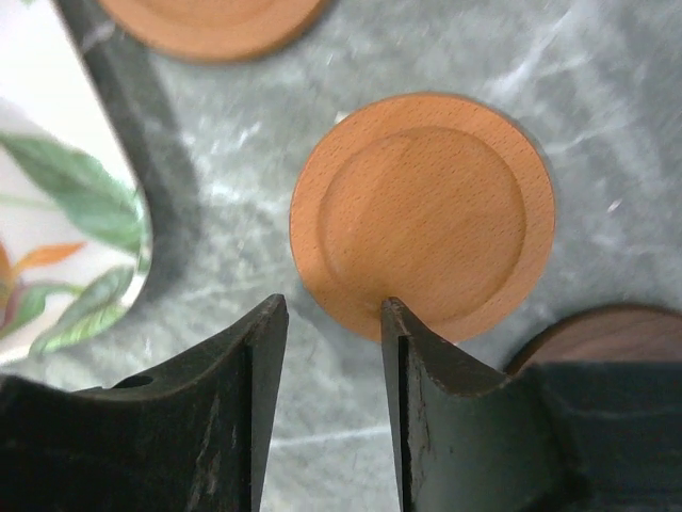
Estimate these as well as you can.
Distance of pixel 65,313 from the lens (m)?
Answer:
~0.162 m
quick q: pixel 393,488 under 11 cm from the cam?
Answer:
no
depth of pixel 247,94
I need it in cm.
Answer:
~13.9 cm
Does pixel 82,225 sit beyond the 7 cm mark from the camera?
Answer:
yes
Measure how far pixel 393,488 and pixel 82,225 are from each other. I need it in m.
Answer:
~0.168 m
